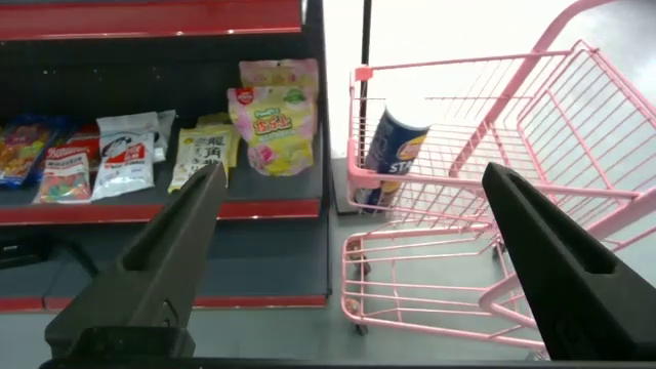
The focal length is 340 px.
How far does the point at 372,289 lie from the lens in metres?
1.105

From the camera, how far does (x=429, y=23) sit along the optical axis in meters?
2.433

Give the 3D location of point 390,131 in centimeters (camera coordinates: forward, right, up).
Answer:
(43.4, 8.4, 6.9)

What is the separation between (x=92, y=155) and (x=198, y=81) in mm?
300

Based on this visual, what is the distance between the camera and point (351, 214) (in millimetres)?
1313

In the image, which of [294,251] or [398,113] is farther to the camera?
[294,251]

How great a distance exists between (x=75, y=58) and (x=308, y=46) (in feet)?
1.800

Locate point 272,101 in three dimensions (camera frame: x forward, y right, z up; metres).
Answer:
(0.677, -0.107, 0.167)

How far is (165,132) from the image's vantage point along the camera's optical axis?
85.5 cm

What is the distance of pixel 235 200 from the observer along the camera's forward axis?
0.734m

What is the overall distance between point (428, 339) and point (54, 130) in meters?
1.184

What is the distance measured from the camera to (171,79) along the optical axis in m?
0.828

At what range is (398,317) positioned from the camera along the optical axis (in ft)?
3.411

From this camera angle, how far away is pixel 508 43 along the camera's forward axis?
87.89 inches

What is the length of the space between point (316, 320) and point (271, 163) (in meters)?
0.576

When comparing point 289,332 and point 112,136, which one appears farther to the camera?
point 289,332

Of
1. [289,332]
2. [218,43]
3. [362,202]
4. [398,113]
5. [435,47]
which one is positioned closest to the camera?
[398,113]
